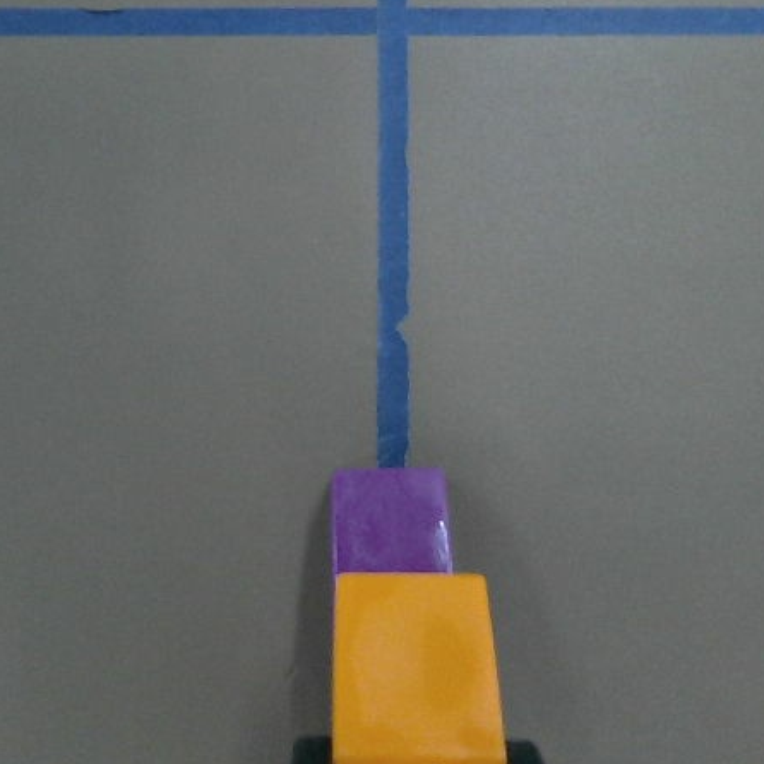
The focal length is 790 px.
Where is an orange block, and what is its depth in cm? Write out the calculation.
Pixel: (415, 667)
Endpoints: (334, 671), (495, 671)
Size in pixels = 495 - 334 = 161 px
Actual size ~ 3.5 cm
Distance from the camera = focal length * actual size / size in pixels = 790 * 3.5 / 161 = 17.2 cm
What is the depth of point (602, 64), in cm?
26.1
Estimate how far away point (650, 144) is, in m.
0.256
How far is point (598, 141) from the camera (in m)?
0.256
